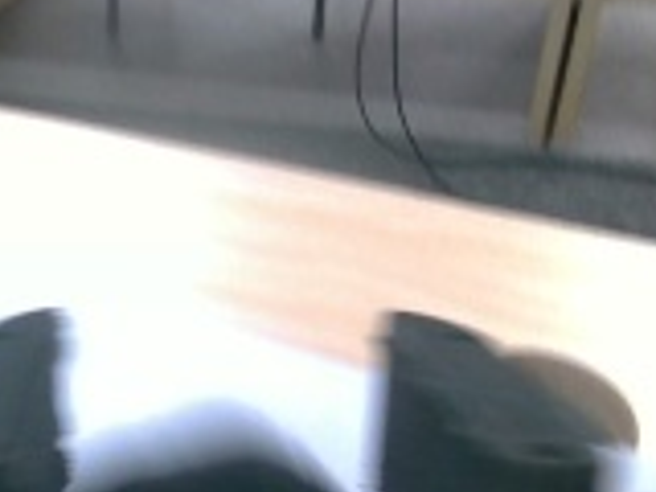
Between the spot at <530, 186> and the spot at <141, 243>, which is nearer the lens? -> spot at <141, 243>
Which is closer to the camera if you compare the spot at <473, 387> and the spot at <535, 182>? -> spot at <473, 387>
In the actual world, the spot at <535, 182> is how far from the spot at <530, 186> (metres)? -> 0.01
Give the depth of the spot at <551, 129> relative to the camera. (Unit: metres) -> 1.46
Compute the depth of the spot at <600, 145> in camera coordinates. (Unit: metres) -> 1.48
